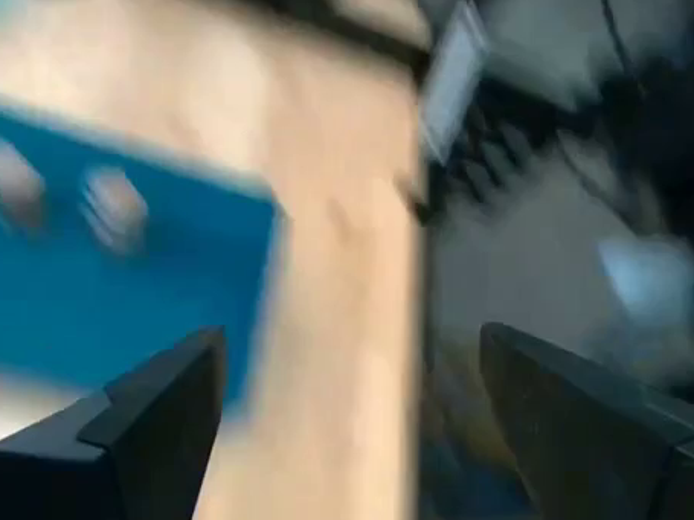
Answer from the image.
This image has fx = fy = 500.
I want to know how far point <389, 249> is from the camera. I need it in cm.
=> 52.5 cm.
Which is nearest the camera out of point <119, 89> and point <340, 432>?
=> Point <340, 432>.
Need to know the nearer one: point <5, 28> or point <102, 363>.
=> Point <102, 363>.
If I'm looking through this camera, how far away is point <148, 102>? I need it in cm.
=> 49.4 cm.
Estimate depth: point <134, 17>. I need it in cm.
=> 54.8 cm.
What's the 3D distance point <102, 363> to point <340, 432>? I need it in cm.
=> 19.4 cm.
